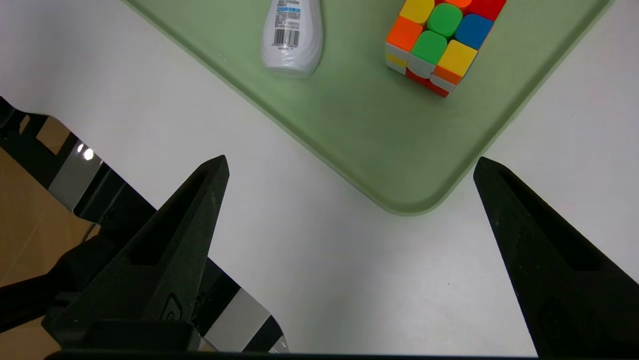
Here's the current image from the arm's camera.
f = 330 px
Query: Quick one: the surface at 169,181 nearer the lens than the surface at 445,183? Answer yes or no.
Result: no
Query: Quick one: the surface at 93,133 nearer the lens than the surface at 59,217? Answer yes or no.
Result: yes
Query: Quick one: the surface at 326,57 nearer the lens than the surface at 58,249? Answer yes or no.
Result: yes
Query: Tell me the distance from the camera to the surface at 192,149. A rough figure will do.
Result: 31 centimeters
